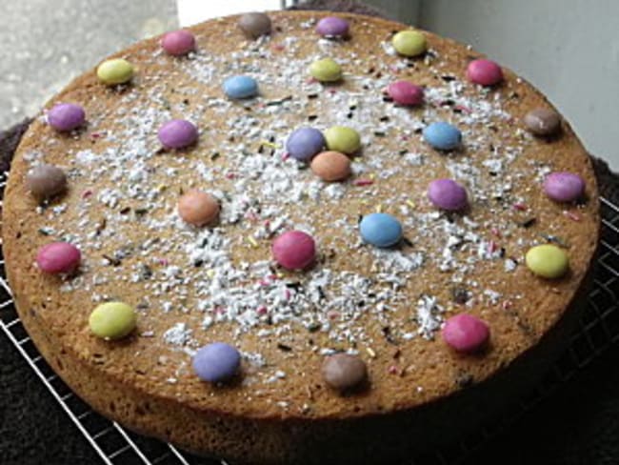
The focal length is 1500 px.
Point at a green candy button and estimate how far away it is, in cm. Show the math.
Location: (112, 320)
Edge pixels: (89, 324), (134, 316)
Span in pixels = √((134 − 89)² + (324 − 316)²) = 46 px
True span ≈ 1.5 cm
Depth = focal length × true span / span in pixels = 1500 × 1.5 / 46 = 48.9 cm
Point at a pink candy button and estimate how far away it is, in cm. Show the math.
Location: (465, 333)
Edge pixels: (443, 330), (489, 334)
Span in pixels = √((489 − 443)² + (334 − 330)²) = 46 px
True span ≈ 1.5 cm
Depth = focal length × true span / span in pixels = 1500 × 1.5 / 46 = 48.9 cm
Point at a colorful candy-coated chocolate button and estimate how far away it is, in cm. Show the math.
Location: (216, 362)
Edge pixels: (192, 365), (240, 358)
Span in pixels = √((240 − 192)² + (365 − 358)²) = 49 px
True span ≈ 1.5 cm
Depth = focal length × true span / span in pixels = 1500 × 1.5 / 49 = 45.9 cm
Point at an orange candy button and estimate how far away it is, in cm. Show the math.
Location: (198, 208)
Edge pixels: (178, 203), (218, 212)
Span in pixels = √((218 − 178)² + (212 − 203)²) = 41 px
True span ≈ 1.4 cm
Depth = focal length × true span / span in pixels = 1500 × 1.4 / 41 = 51.2 cm
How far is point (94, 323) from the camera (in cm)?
48.9
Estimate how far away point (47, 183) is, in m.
0.53
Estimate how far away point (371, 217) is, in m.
0.52
